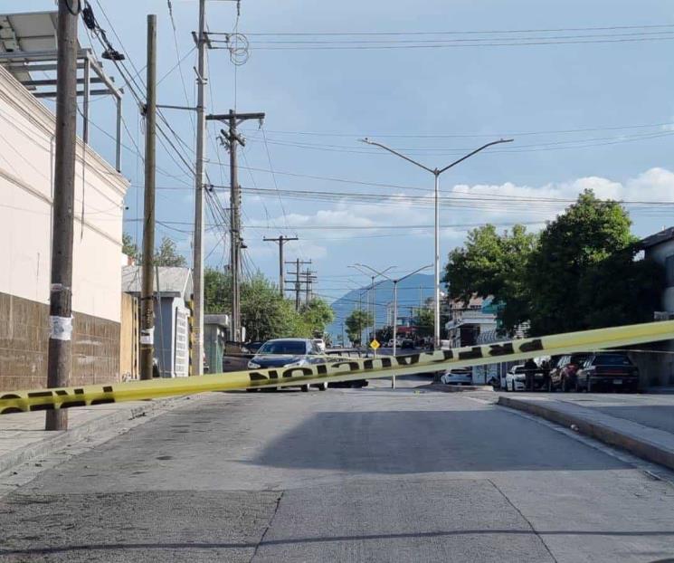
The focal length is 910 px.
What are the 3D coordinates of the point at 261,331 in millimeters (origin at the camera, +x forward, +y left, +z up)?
(58406, 4839, -3236)

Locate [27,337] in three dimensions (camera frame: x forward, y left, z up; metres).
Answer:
(17.91, 6.11, -1.10)

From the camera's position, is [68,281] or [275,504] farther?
[68,281]

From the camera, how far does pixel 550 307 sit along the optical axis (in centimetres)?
4294

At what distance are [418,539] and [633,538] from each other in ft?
5.34

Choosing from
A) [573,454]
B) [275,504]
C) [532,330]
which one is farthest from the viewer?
[532,330]

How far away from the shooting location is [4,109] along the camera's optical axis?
17.1 metres

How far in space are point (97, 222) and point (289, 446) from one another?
13.4m

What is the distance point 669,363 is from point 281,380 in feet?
121

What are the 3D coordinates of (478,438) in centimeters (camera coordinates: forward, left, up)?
(1267, -197, -219)

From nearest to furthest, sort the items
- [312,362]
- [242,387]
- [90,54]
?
[242,387], [90,54], [312,362]

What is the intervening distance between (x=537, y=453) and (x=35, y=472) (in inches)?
234

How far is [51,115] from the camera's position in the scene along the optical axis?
19.3 metres

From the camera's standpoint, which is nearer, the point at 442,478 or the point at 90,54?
the point at 442,478

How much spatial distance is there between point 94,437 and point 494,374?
48151mm

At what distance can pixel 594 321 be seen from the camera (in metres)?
39.6

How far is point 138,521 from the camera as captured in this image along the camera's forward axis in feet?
24.0

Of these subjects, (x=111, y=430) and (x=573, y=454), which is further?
(x=111, y=430)

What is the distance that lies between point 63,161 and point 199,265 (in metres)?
13.9

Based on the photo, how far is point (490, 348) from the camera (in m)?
6.28

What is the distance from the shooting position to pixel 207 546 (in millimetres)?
6508

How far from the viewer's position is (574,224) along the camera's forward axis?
42719 millimetres

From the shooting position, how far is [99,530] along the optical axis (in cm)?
704
